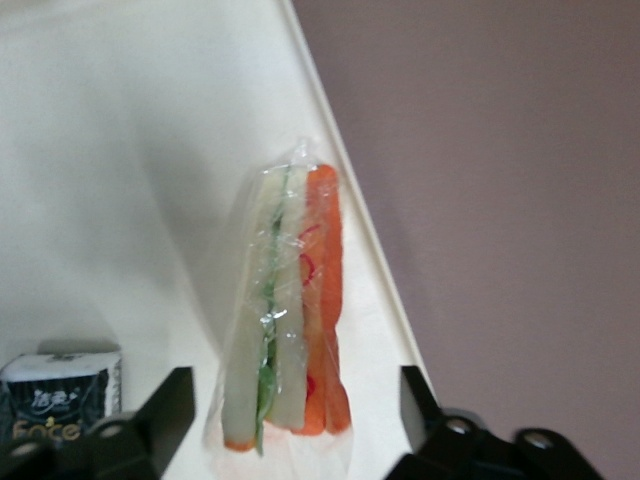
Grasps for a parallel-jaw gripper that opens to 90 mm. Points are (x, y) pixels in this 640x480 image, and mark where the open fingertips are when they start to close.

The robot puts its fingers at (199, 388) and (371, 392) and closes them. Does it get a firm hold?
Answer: Yes

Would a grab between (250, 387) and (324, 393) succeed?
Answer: No

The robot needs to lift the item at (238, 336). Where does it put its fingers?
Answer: [[202, 343], [366, 355]]

